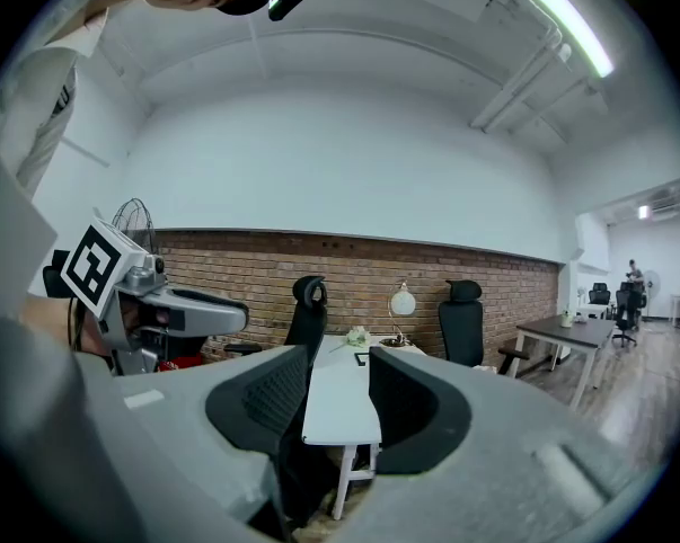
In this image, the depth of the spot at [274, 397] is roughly 7 centimeters.
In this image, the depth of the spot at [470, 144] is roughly 116 centimeters.
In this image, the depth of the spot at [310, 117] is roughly 104 centimeters.
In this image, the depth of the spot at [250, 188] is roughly 101 centimeters.
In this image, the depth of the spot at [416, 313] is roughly 121 centimeters.
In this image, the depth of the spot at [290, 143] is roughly 103 centimeters.
